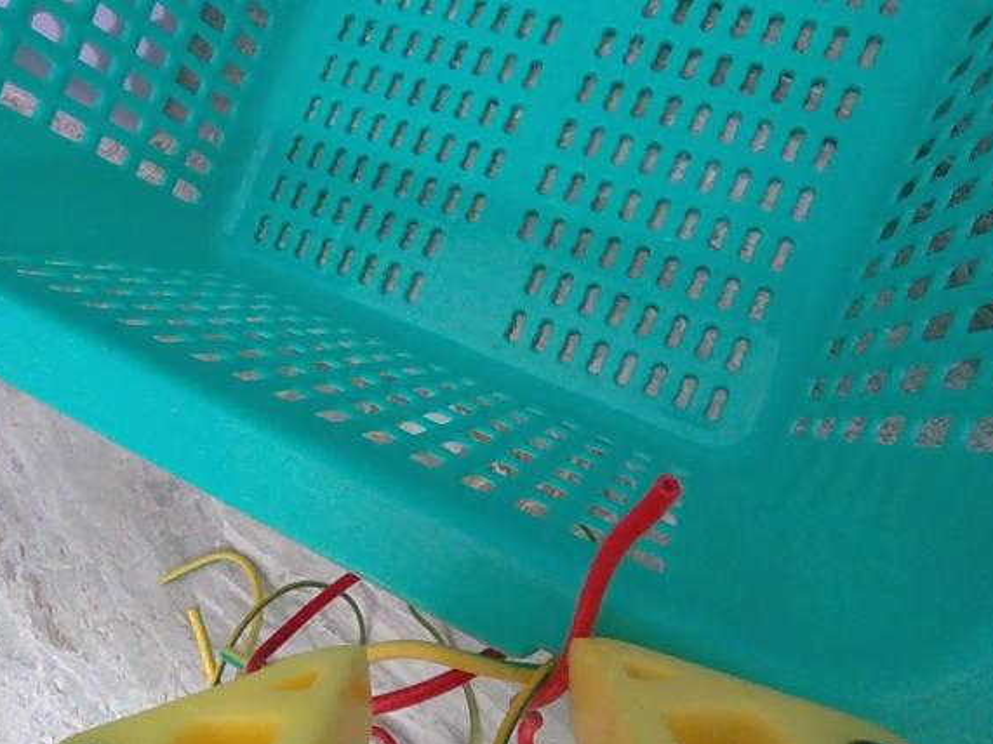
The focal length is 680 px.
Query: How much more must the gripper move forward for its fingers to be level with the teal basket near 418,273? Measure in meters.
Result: about 0.149 meters
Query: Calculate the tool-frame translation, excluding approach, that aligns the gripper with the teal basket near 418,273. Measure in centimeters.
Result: 1.6 centimeters to the left, then 2.1 centimeters up
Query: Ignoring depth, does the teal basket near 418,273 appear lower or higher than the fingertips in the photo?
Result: higher
